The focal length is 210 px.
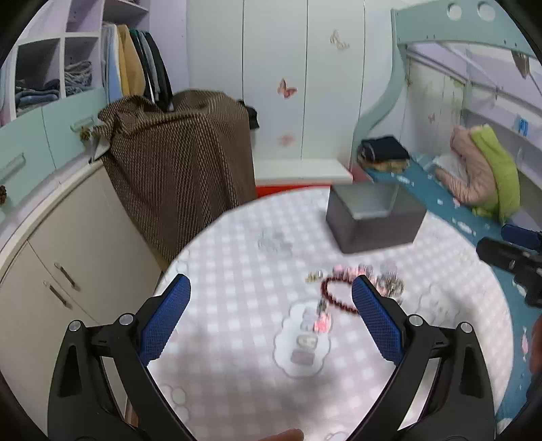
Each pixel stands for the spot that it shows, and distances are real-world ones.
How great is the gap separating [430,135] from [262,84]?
1.417m

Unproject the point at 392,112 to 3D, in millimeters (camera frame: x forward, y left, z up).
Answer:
(1196, -893, 781)

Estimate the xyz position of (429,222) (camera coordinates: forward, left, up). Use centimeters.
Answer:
(33.9, -32.5, -0.8)

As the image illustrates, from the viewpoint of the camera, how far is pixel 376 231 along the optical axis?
0.866ft

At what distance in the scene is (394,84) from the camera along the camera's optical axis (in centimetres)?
105.9

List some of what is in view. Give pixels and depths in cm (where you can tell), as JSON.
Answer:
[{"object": "brown dotted cloth", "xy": [180, 163], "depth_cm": 61.9}, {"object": "box", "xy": [373, 217], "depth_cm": 24.8}, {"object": "red bracelet", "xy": [339, 295]}]

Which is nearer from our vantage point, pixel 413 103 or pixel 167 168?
pixel 167 168

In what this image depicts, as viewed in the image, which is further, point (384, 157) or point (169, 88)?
point (384, 157)

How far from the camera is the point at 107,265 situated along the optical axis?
583 mm

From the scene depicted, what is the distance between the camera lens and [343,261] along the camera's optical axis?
0.278 m

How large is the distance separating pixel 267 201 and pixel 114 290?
2.280 feet

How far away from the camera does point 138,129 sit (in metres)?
0.554

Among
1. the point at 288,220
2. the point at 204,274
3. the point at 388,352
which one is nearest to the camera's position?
the point at 388,352

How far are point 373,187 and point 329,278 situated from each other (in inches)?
6.83

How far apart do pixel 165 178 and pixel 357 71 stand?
1321 mm

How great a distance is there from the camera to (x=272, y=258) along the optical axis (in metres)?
0.289

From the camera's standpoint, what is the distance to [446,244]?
0.285 metres

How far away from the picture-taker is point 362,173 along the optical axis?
1.275 m
